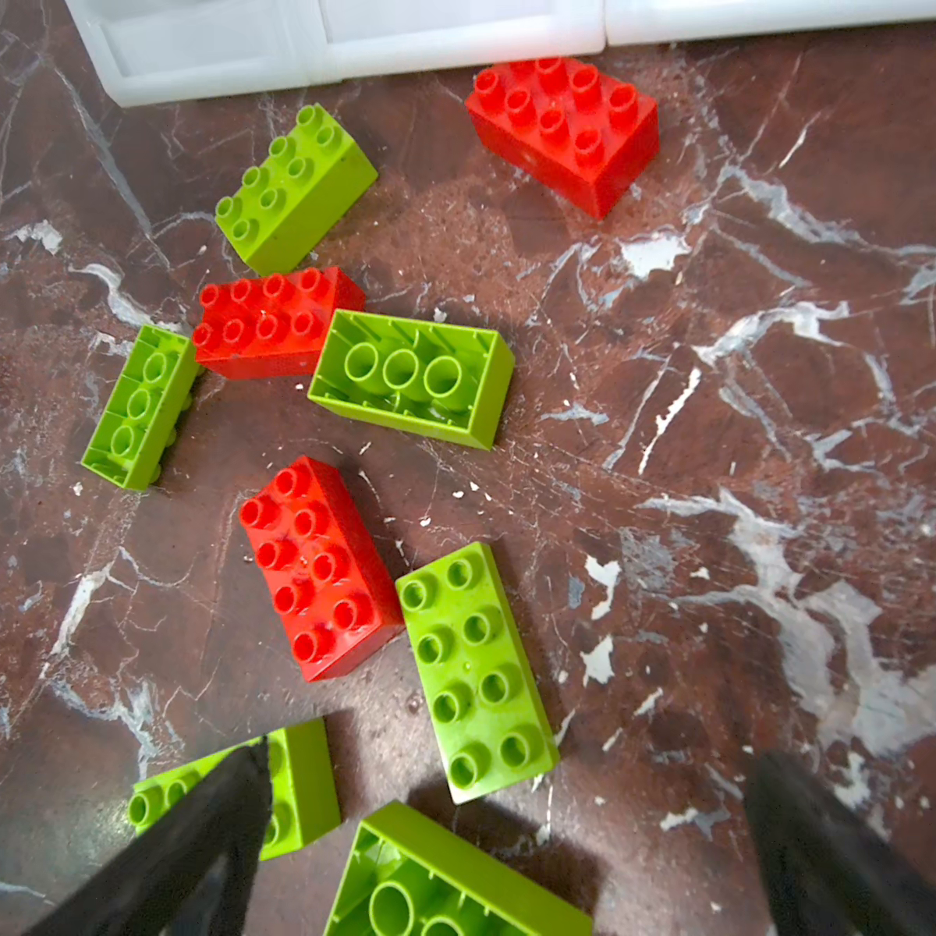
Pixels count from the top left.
Q: fingers to the red lego at pixel column 564, row 122 how far
Use cm.
A: 17.6 cm
Q: The green lego at pixel column 408, row 375 closer than 29 cm to the fingertips?
A: yes
